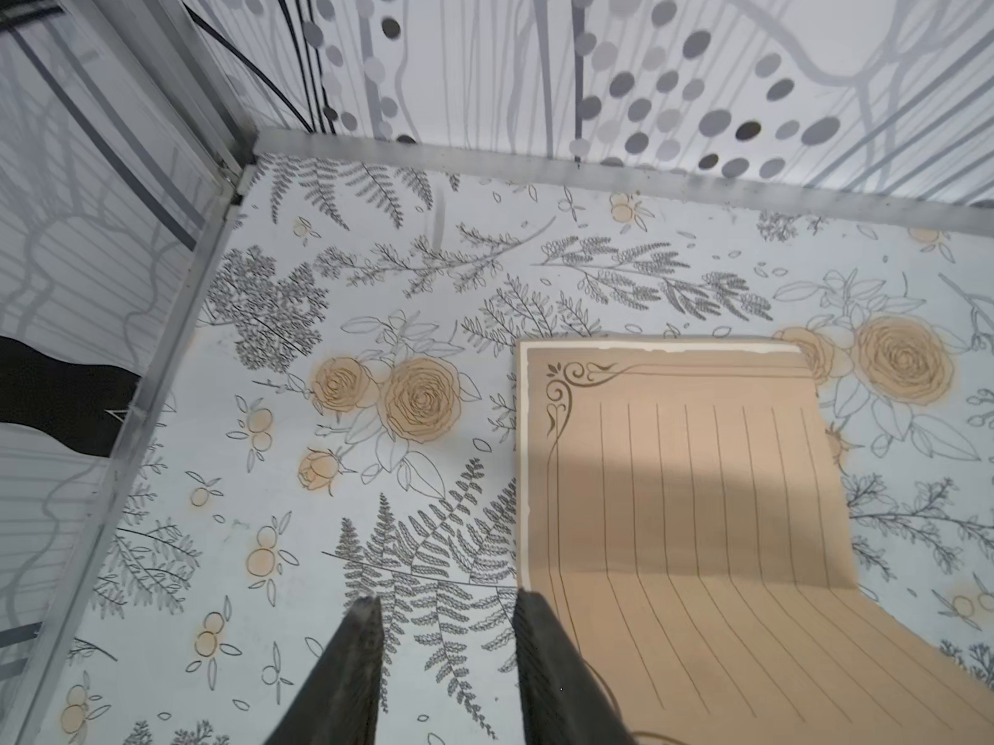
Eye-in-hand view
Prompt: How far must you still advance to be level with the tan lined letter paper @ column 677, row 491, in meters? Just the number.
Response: 0.083

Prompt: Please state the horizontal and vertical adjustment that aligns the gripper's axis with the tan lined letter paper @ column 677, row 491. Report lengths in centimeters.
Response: 10.5 to the right and 4.1 down

